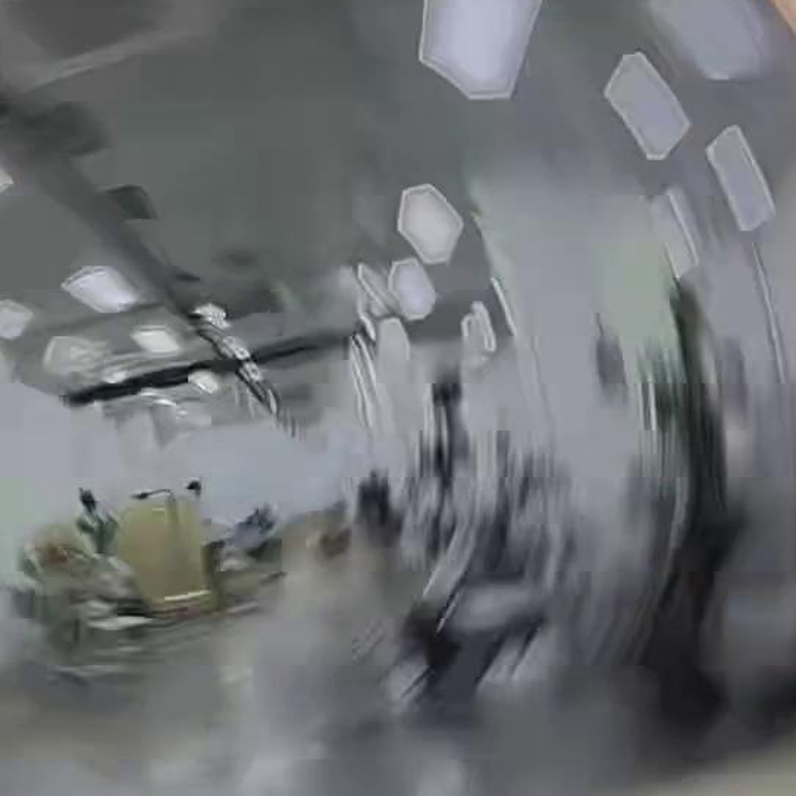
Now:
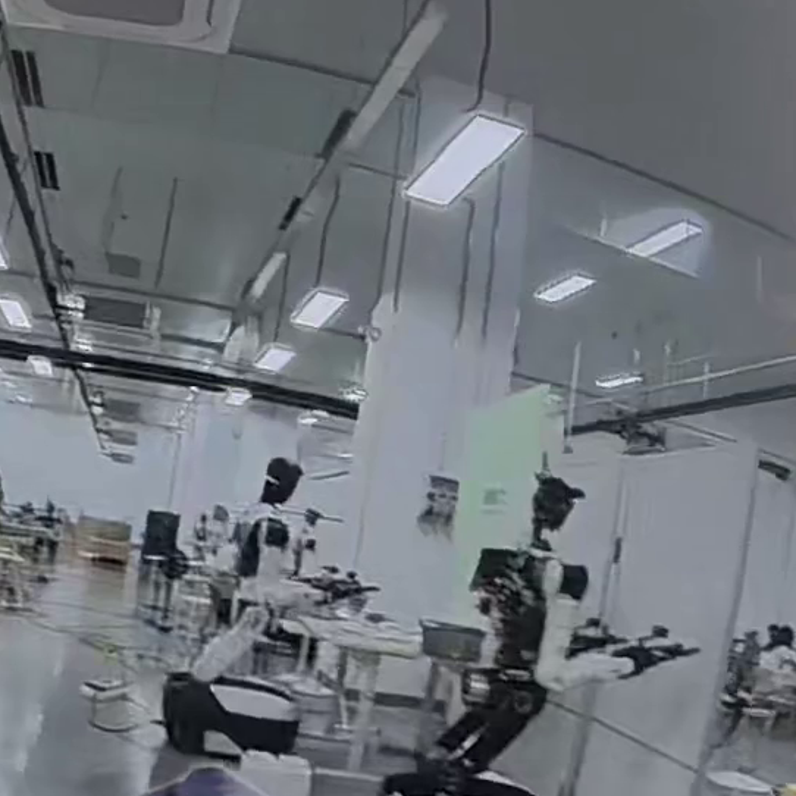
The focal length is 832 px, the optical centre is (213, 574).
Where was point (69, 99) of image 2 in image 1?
[123, 128]
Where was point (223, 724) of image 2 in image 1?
[475, 642]
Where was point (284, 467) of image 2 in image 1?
[444, 384]
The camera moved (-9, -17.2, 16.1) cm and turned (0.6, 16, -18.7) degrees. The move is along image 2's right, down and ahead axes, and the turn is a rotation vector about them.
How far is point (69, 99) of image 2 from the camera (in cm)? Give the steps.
Match in image 1: (123, 128)
Lens distortion: too large to triangulate
Depth ≈ 702.6 cm
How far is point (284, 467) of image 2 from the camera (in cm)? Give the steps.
Match in image 1: (444, 384)
Lens distortion: too large to triangulate
Depth ≈ 434.0 cm
